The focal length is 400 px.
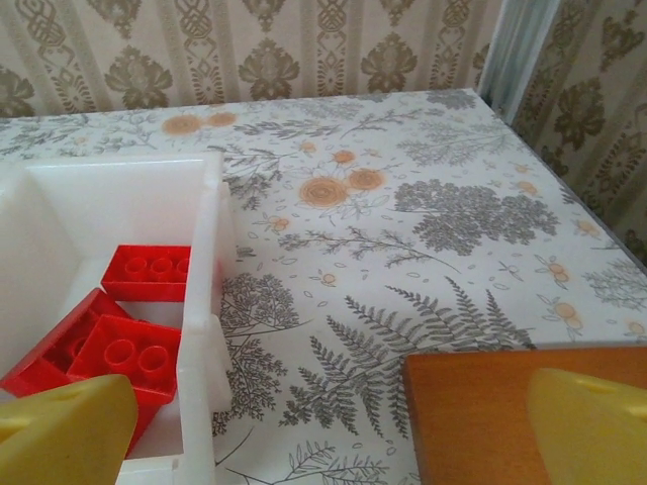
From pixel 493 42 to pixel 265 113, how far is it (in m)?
0.285

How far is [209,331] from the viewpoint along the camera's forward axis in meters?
0.156

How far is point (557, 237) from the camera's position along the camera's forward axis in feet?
0.998

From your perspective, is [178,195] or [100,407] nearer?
[100,407]

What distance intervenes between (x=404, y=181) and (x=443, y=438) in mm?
221

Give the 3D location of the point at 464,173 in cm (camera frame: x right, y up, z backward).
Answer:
(12.6, 6.3, -36.0)

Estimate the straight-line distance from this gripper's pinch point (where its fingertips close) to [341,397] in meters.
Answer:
0.132

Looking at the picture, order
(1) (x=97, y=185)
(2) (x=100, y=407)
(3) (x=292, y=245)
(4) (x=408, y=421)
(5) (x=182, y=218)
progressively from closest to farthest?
(2) (x=100, y=407), (4) (x=408, y=421), (1) (x=97, y=185), (5) (x=182, y=218), (3) (x=292, y=245)

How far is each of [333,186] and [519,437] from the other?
22.8 cm

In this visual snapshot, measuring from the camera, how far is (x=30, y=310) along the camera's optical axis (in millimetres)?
214

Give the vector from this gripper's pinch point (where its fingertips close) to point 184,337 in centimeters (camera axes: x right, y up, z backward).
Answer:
(-5.6, -0.2, -5.9)

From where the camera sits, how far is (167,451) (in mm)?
192

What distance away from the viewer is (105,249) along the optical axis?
0.267 m

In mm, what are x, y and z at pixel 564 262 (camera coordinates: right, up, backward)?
(175, -15, -287)

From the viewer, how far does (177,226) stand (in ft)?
0.860

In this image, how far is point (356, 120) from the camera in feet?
1.382

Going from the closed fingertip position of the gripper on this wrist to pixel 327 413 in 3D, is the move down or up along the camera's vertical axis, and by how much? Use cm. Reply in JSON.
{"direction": "down", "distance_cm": 5.6}

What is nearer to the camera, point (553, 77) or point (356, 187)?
point (356, 187)

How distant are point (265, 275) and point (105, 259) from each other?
0.368ft

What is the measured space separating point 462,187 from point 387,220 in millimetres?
83

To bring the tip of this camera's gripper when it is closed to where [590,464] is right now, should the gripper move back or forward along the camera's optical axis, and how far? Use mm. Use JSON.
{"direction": "back", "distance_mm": 20}

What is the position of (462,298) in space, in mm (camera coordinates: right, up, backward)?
(91, -38, -263)

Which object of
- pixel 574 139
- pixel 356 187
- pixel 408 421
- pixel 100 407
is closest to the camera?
pixel 100 407

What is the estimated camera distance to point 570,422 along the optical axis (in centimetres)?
7.8

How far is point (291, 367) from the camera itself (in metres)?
0.227

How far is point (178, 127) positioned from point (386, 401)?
13.17 inches
